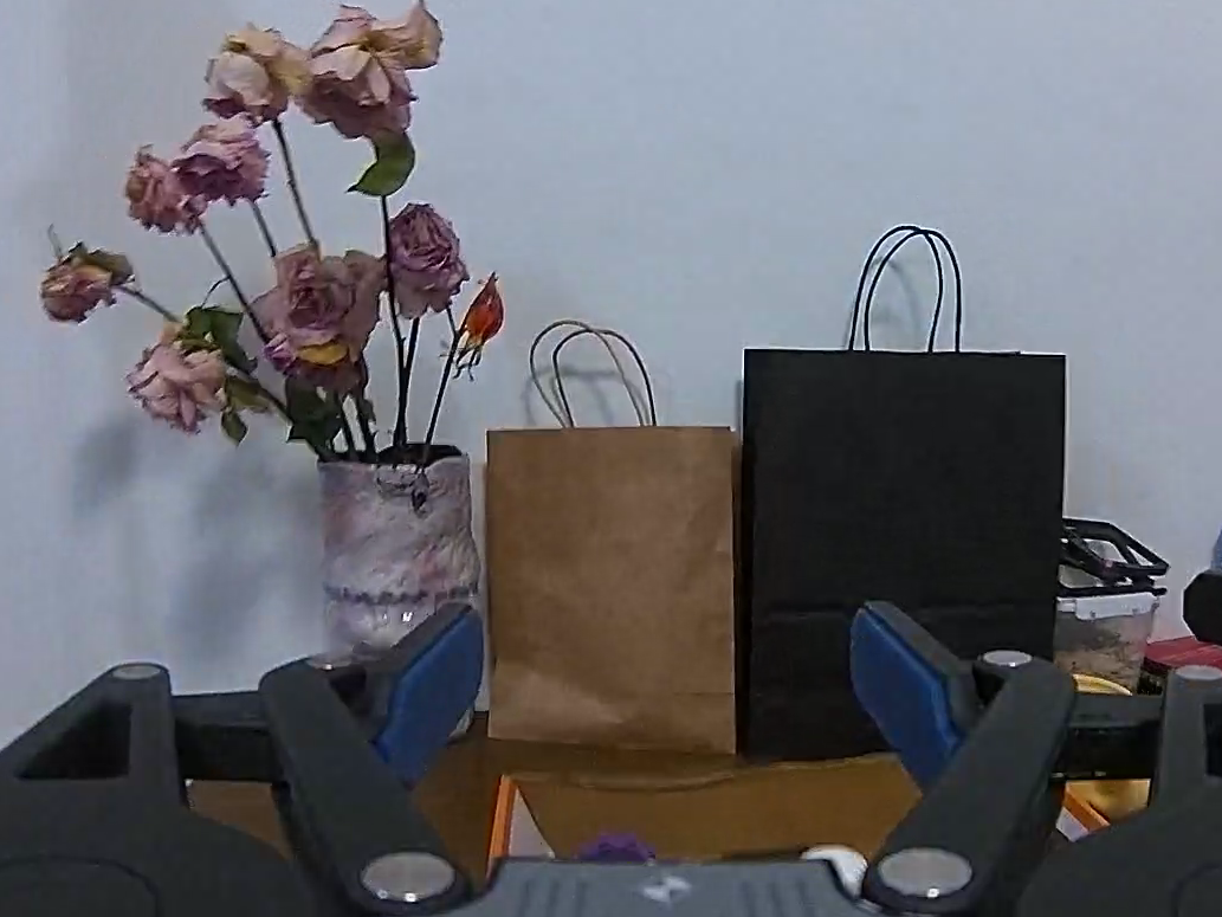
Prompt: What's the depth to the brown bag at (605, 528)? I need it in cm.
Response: 71 cm

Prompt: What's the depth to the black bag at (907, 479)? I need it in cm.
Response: 66 cm

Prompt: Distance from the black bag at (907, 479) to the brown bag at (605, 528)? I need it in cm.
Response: 24 cm

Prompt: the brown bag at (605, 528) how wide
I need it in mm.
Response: 209 mm

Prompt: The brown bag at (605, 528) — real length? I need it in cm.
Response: 35 cm

